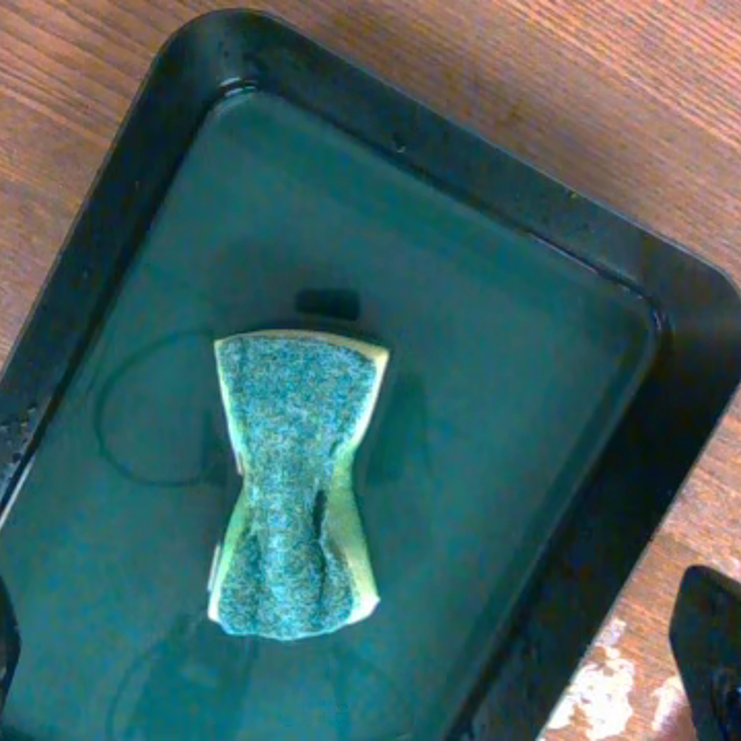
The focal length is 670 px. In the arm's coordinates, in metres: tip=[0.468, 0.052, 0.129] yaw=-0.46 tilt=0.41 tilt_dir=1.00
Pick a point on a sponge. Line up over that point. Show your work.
Sponge: at (299, 377)
Going straight down, the gripper lands at: (329, 465)
Error right in the image ~ -0.009 m
Error up in the image ~ 0.028 m
Image right, in the arm's axes = (cos(yaw), sin(yaw)) = (cos(-0.46), sin(-0.46)) = (0.896, -0.444)
Image up, in the arm's axes = (-sin(yaw), cos(yaw)) = (0.444, 0.896)
Move = error right * image right + error up * image up = -0.009 * (0.896, -0.444) + 0.028 * (0.444, 0.896) = (0.004, 0.029) m
Goal = tip + move = (0.468, 0.052) + (0.004, 0.029) = (0.472, 0.081) m
Distance to move = sqrt(0.004**2 + 0.029**2) = 0.029 m
Lined up to begin with (within 0.02 m)? 0.029 >= 0.02, so no
